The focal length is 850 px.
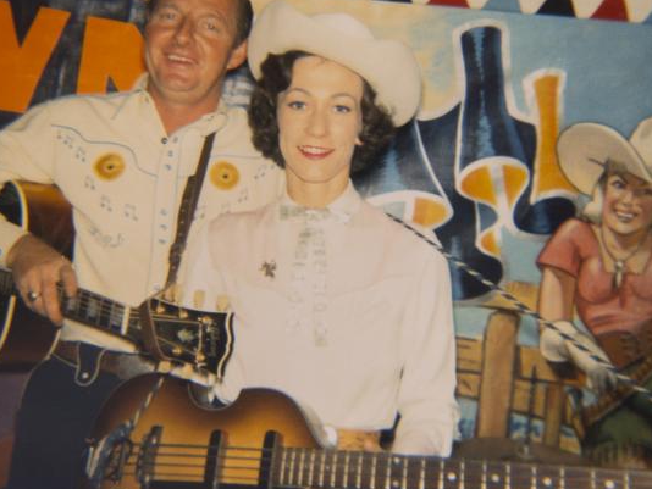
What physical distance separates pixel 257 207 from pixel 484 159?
0.49 meters

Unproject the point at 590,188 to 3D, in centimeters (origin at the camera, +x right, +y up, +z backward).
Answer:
(55, 12, -179)

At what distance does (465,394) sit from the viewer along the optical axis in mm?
1743

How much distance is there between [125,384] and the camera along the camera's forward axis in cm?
172

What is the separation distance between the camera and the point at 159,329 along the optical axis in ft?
5.58

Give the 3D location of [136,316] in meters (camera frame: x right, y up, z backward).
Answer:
(-0.39, -0.15, -1.75)

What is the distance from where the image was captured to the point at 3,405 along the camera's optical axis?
1.81m

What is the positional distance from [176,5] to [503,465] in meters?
1.14

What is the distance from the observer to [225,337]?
1.71m

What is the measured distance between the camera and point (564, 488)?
142cm

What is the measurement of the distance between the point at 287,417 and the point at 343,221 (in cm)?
41

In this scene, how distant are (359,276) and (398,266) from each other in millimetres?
82

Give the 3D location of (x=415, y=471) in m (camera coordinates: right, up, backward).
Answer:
(0.16, -0.41, -1.52)

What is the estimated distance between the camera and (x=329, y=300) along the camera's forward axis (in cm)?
170

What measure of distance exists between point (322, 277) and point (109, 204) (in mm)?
483

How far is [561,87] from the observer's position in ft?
5.92

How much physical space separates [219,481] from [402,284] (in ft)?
1.71

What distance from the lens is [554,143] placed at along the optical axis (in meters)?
1.80
